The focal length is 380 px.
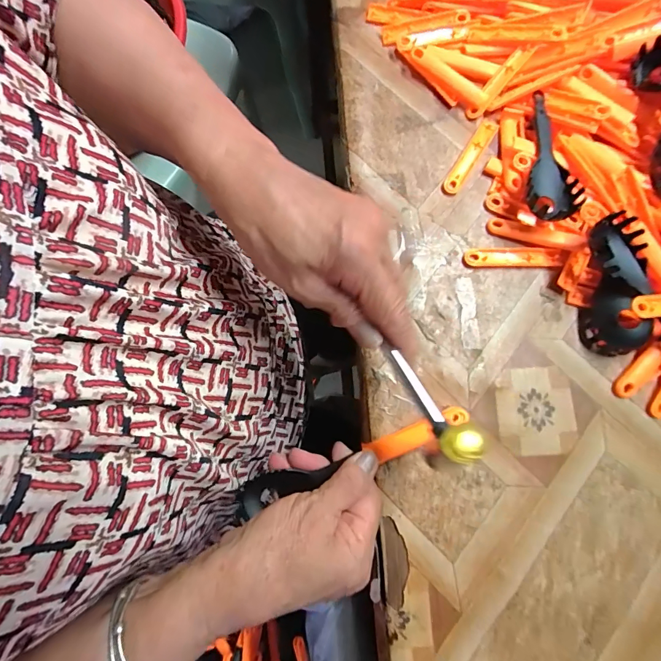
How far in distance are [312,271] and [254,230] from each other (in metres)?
0.039

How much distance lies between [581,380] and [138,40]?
380mm

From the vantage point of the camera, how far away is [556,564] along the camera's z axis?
259mm

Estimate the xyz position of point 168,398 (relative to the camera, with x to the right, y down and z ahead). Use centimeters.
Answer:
(-8.7, 3.7, 20.5)

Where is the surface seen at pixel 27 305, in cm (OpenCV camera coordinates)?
(-12.2, -1.0, 15.4)

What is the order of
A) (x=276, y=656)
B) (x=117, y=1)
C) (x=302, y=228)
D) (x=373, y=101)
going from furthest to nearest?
(x=276, y=656)
(x=373, y=101)
(x=117, y=1)
(x=302, y=228)

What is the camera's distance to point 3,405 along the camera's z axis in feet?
0.471

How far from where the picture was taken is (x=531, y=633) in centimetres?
25.1

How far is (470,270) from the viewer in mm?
302

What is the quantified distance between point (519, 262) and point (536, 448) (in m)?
0.142

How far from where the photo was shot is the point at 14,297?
15.1 centimetres

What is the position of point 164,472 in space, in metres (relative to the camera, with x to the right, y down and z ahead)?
(-0.093, 0.079, 0.212)

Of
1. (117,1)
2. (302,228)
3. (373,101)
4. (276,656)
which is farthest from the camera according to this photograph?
(276,656)

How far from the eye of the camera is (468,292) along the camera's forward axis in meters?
0.299

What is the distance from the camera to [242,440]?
27.6 centimetres

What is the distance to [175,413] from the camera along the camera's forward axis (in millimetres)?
218

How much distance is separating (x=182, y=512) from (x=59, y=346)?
0.465 ft

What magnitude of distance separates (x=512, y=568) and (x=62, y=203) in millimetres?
339

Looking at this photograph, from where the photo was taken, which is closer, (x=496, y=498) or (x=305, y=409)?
(x=496, y=498)

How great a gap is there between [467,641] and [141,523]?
0.730 feet

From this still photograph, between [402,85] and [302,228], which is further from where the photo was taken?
[402,85]

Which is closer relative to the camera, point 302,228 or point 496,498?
point 302,228

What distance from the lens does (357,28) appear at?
0.347 meters
